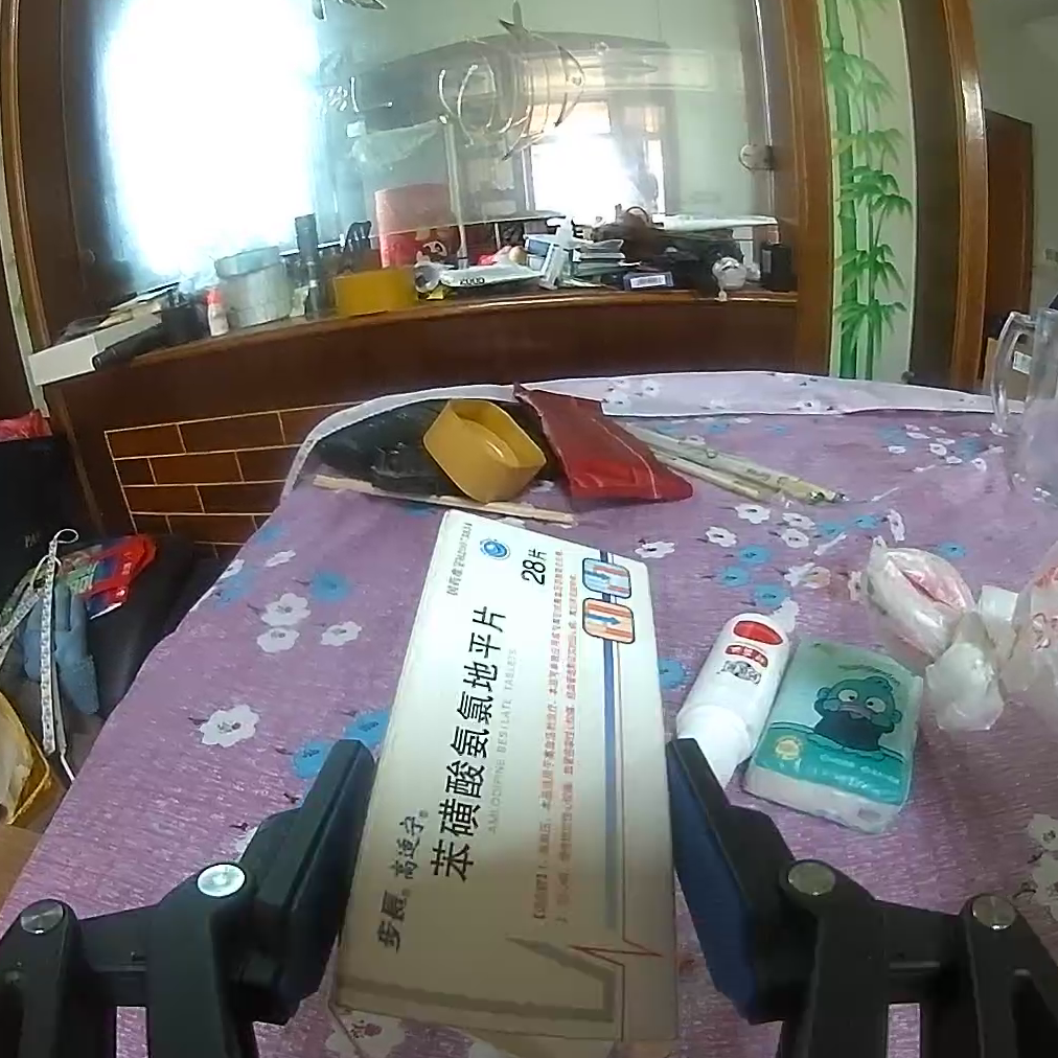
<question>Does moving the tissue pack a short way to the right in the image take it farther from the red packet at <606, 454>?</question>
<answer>yes</answer>
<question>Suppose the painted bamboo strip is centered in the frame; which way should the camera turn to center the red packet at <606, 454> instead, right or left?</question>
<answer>left</answer>
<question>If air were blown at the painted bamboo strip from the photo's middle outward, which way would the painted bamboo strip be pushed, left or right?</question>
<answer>right</answer>
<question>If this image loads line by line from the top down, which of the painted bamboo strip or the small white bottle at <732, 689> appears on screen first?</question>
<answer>the painted bamboo strip</answer>
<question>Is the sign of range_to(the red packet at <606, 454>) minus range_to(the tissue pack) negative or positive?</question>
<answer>positive</answer>
